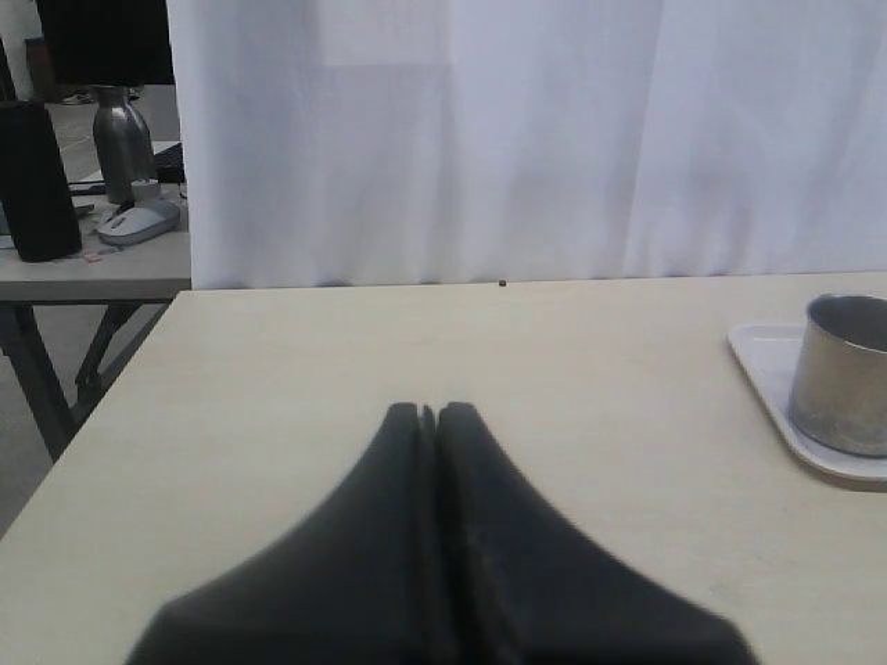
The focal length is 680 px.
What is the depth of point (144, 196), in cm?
94.1
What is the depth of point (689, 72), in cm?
60.0
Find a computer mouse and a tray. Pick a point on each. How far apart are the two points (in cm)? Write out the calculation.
Computer mouse: pixel (153, 218), depth ≈ 85.1 cm
Tray: pixel (768, 349), depth ≈ 56.6 cm
Offset across the image ≈ 64.2 cm
Depth offset = 85.1 − 56.6 = 28.5 cm
Total distance = √(offset across the image² + depth offset²) = √(64.2² + 28.5²) = 70.2 cm
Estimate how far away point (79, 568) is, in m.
0.371
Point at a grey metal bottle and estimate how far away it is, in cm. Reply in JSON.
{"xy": [121, 135], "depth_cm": 92.2}
